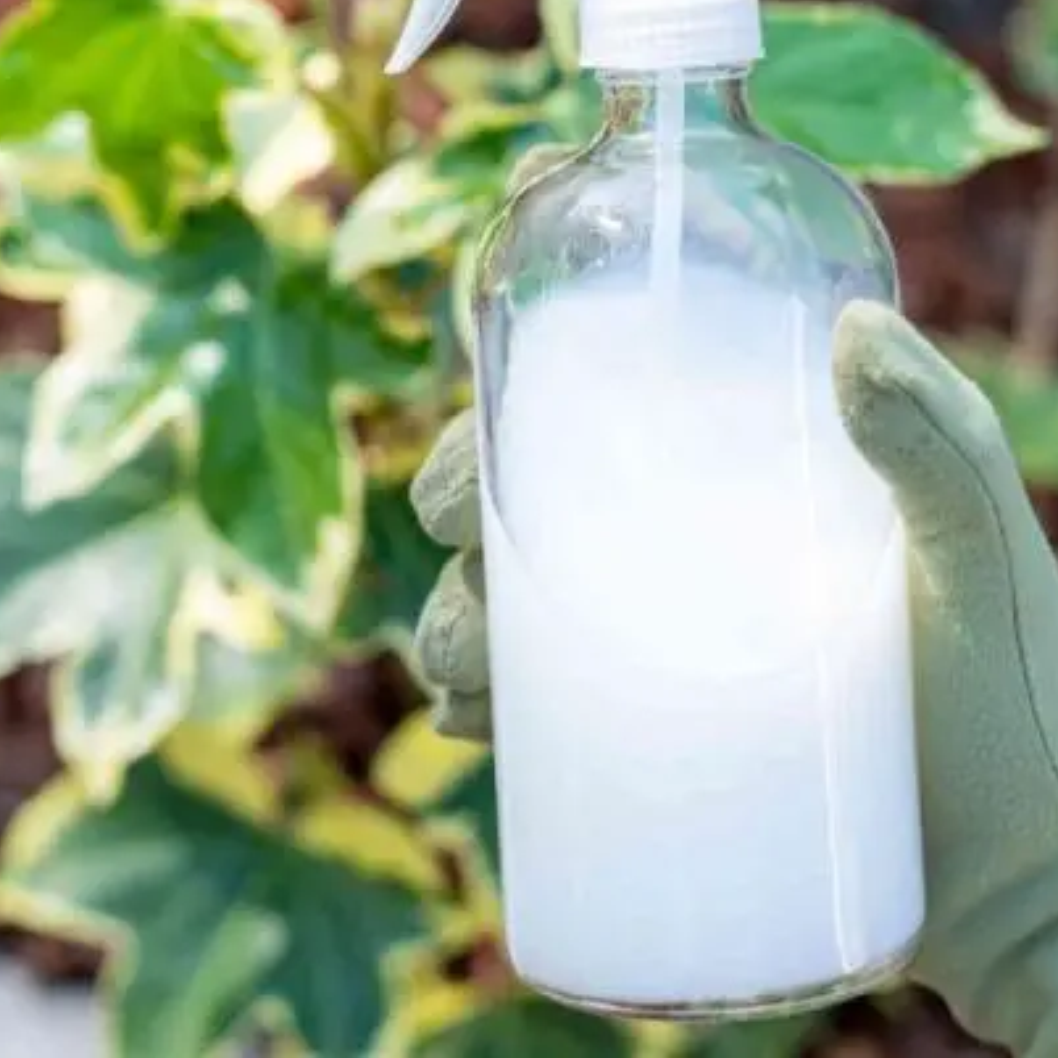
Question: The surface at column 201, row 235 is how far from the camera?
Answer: about 83.0 centimeters

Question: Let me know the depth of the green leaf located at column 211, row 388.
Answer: about 81.4 centimeters

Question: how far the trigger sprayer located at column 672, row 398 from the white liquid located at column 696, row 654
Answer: about 4.3 centimeters

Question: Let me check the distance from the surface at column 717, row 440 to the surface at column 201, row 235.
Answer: about 20.6 centimeters

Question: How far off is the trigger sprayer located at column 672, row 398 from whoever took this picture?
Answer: about 65.8 centimeters

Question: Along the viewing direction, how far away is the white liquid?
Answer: about 65.5 centimeters

